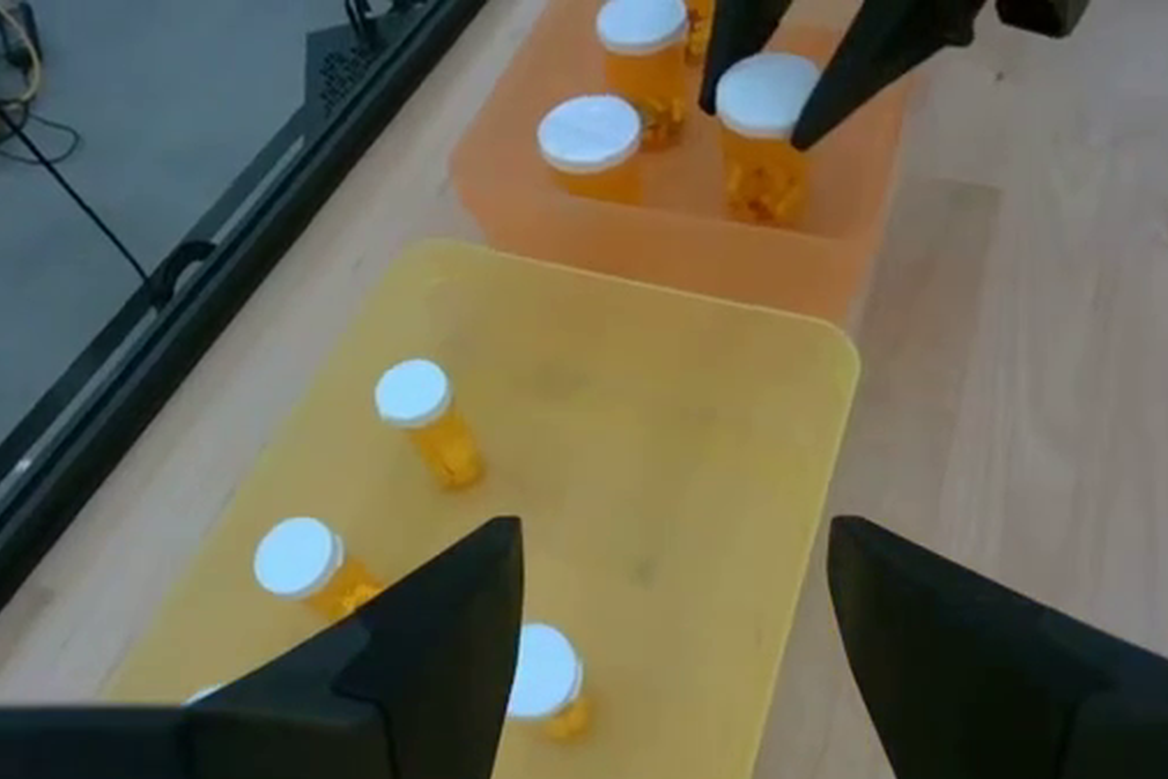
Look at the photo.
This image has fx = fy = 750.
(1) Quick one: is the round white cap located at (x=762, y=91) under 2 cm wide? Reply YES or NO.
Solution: NO.
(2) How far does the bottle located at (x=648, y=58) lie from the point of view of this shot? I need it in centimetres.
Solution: Around 36.3 cm.
